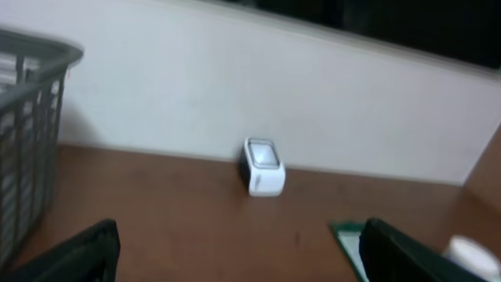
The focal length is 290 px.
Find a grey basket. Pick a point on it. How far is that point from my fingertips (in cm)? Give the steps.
Where the fingertips would meet: pixel (234, 232), depth ≈ 9.5 cm
Grey basket: pixel (4, 139), depth ≈ 28.0 cm
Ahead = object depth - fingertip depth = 28.0 - 9.5 = 18.5 cm
Right of the fingertips ≈ -22.7 cm
Down from the fingertips ≈ -2.5 cm
Straight-line distance = sqrt(ahead^2 + right^2 + down^2) = sqrt(18.5^2 + (-22.7)^2 + (-2.5)^2) = 29.4 cm
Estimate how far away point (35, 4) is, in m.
0.554
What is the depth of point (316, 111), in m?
0.767
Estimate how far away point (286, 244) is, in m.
0.551
